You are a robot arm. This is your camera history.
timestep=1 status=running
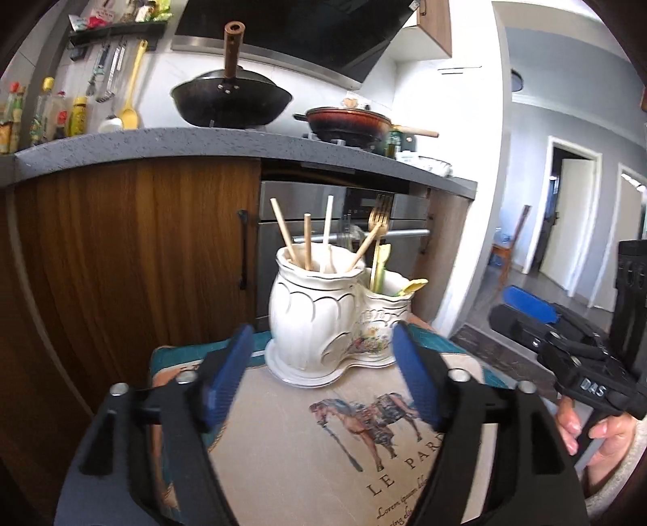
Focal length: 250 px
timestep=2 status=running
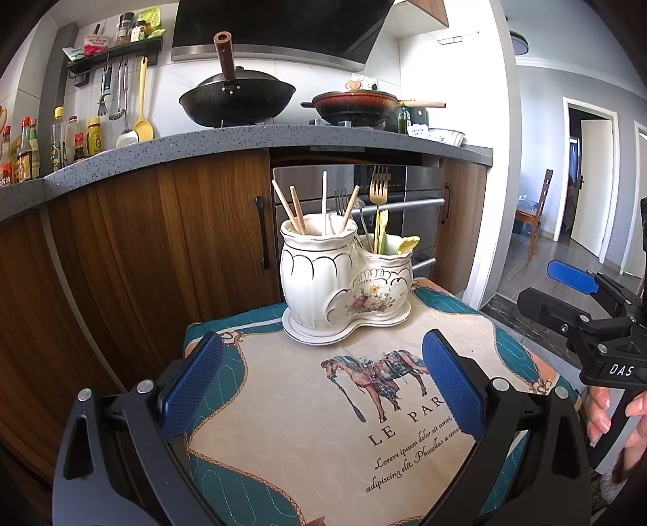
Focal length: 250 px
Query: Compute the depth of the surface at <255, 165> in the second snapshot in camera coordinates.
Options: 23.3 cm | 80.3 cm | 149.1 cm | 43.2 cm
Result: 43.2 cm
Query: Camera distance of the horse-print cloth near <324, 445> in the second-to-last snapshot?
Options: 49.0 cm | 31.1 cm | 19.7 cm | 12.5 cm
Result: 19.7 cm
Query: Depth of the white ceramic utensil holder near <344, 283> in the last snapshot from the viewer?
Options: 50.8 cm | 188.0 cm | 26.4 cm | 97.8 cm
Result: 26.4 cm
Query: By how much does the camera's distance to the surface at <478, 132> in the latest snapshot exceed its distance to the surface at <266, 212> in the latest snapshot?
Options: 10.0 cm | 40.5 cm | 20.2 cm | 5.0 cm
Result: 40.5 cm
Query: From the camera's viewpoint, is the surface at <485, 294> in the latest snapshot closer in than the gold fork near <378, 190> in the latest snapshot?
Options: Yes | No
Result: No
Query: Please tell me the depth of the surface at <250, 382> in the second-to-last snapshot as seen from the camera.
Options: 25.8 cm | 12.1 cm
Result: 25.8 cm
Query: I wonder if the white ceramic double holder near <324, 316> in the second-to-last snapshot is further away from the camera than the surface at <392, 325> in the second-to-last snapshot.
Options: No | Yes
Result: No
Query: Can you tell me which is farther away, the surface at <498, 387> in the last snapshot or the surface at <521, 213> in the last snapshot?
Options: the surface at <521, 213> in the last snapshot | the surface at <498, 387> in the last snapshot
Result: the surface at <521, 213> in the last snapshot
